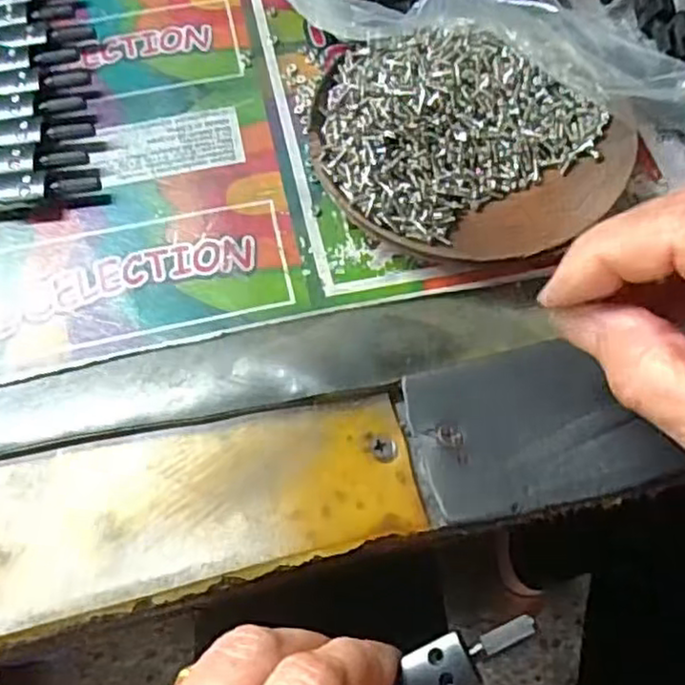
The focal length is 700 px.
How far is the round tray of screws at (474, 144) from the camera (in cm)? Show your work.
Endpoints: (309, 144), (639, 144)
Actual size: about 12.0 cm
Size in the image = 639 - 309 = 330 px
Depth = focal length * actual size / size in the image = 700 * 12.0 / 330 = 25.5 cm
